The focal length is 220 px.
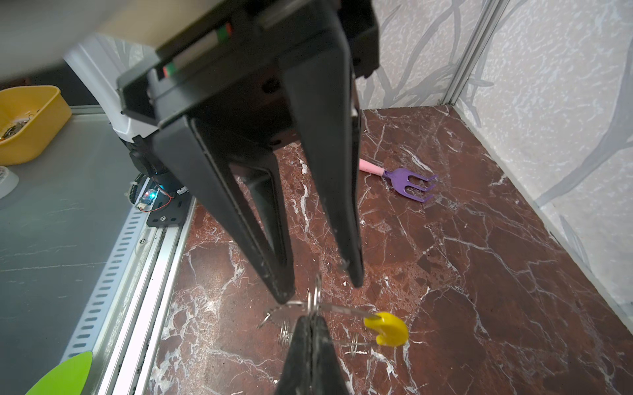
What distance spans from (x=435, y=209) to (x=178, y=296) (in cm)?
50.7

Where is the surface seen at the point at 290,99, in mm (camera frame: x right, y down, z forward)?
(-6, -30, 70)

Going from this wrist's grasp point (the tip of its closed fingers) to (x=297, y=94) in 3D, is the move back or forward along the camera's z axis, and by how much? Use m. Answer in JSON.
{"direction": "back", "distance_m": 0.025}

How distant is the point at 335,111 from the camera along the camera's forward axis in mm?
69

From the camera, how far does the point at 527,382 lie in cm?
30.2

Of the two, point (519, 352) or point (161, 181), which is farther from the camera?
point (161, 181)

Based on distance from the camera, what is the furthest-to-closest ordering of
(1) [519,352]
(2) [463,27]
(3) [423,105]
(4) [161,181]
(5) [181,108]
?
(3) [423,105]
(2) [463,27]
(4) [161,181]
(1) [519,352]
(5) [181,108]

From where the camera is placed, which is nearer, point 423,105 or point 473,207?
point 473,207

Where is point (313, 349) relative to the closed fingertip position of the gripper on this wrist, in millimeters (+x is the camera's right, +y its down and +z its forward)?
(3, -4, -21)

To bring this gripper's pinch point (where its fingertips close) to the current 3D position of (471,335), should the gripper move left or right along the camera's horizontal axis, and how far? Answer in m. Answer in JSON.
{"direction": "right", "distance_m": 0.246}

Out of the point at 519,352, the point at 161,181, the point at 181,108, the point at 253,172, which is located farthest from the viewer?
the point at 161,181

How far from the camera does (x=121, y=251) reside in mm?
413

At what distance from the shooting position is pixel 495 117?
0.585 metres

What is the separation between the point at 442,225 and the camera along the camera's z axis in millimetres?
442

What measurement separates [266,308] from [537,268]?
1.561 feet

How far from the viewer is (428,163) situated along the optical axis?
21.35 inches

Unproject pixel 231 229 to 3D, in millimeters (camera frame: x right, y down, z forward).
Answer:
(-29, 11, 86)

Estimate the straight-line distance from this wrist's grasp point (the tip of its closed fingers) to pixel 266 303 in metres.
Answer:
0.294

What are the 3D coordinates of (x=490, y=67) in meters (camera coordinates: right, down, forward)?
(0.481, -0.328, 0.587)

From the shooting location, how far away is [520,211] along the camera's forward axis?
0.461 meters

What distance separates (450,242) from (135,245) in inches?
23.45

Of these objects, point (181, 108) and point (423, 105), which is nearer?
point (181, 108)

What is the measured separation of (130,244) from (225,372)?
288 millimetres

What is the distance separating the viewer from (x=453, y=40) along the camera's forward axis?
610 mm

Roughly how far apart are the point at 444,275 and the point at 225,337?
372 mm

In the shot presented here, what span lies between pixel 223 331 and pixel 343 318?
18.5cm

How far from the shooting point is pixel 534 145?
49.4 centimetres
